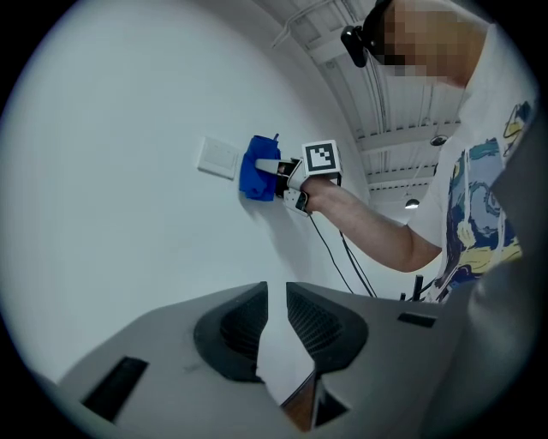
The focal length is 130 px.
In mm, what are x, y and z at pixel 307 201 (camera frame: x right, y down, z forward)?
(72, -39, 280)

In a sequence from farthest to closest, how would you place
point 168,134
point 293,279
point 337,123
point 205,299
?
point 337,123
point 293,279
point 168,134
point 205,299

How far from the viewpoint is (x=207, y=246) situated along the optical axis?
25.8cm

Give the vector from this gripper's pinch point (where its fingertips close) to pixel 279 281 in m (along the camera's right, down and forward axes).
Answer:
(0.006, 0.157, 0.296)

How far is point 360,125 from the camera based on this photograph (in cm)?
174.8

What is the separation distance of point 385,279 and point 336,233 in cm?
245.5

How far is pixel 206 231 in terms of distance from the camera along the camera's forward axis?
0.850ft

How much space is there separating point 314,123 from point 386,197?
462.4 centimetres

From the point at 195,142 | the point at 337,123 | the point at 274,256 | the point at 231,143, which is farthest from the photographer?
the point at 337,123

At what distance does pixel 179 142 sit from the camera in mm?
214

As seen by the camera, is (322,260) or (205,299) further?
(322,260)

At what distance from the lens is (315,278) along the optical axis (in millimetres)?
580

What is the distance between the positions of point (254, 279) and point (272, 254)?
96 mm

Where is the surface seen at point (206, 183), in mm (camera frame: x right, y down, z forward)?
(-152, -79, 262)

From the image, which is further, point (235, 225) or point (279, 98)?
point (279, 98)

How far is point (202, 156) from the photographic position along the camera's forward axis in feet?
0.805

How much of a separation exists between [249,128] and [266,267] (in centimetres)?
43.0

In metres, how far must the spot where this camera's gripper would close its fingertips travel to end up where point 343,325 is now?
0.067

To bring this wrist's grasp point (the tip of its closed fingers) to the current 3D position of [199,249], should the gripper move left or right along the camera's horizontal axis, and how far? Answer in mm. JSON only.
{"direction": "left", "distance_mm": 167}

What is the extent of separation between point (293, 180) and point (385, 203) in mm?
5132

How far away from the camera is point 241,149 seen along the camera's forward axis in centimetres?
32.7

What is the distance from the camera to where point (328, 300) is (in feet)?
0.231

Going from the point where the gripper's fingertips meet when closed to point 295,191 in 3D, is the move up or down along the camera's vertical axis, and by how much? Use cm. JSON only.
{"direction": "up", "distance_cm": 11.1}

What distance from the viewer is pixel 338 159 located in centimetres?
21.8

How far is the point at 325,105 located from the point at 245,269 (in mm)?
1596

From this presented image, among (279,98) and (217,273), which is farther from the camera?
(279,98)

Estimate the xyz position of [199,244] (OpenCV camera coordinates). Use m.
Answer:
(-0.159, 0.055, 0.247)
